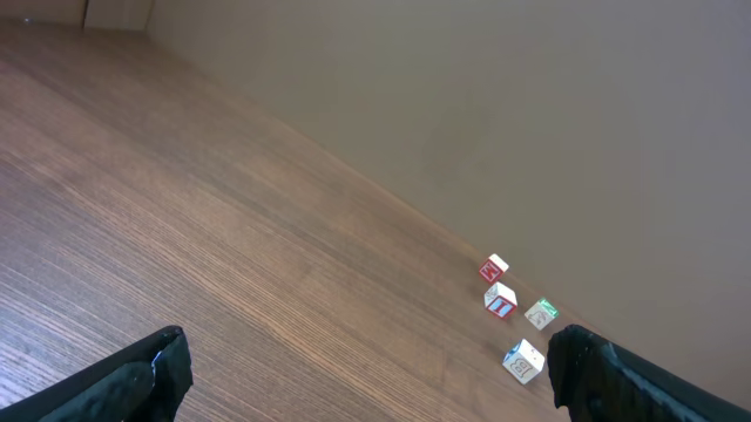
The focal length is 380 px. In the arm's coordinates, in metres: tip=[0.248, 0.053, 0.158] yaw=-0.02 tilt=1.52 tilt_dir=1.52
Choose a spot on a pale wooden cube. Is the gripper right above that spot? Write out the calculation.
Pale wooden cube: at (525, 359)
Going straight down, the gripper lands: below the image
Offset right in the image ≈ 0.269 m
Offset up in the image ≈ 0.206 m
Image right, in the arm's axes = (cos(yaw), sin(yaw)) = (cos(-0.02), sin(-0.02)) = (1.000, -0.020)
Image up, in the arm's axes = (-sin(yaw), cos(yaw)) = (0.020, 1.000)
Move = offset right × image right + offset up × image up = 0.269 × (1.000, -0.020) + 0.206 × (0.020, 1.000) = (0.273, 0.201) m
Goal = tip + move = (0.248, 0.053) + (0.273, 0.201) = (0.521, 0.254) m
Distance to move = √(0.273² + 0.201²) = 0.339 m
Lined up (within 0.02 m)? 0.339 ≥ 0.02, so no
